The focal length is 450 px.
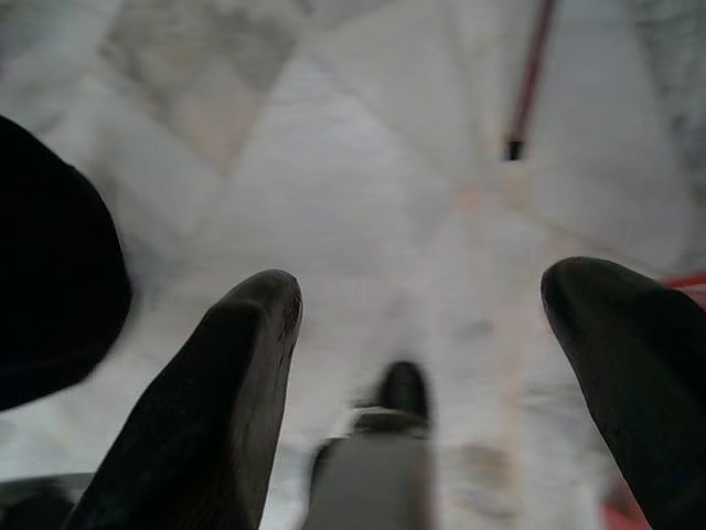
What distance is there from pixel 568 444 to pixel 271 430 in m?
0.64

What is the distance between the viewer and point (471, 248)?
0.62 meters

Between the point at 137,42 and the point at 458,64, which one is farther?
the point at 137,42

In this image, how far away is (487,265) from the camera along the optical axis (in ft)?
2.02

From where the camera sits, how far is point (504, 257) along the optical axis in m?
0.61

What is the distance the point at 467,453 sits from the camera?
2.010ft

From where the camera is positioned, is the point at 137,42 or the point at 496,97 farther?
the point at 137,42

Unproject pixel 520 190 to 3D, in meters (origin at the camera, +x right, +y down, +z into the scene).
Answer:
(0.229, -0.097, 0.620)

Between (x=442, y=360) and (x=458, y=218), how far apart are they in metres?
0.20

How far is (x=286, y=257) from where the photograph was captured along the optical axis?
65.0 cm

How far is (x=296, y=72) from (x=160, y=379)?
708mm

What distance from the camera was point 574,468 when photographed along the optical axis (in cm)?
59.9

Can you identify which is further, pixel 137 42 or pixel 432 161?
pixel 137 42

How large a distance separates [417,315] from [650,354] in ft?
1.85

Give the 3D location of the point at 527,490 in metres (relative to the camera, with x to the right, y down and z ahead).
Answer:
(0.235, 0.316, 0.604)

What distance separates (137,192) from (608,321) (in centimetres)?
83.8

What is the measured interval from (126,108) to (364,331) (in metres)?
0.61

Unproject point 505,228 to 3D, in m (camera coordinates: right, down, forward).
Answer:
(0.208, -0.044, 0.617)

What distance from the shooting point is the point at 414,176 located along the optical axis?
0.63 metres

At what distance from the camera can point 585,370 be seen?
85 mm

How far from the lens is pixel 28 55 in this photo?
861 millimetres
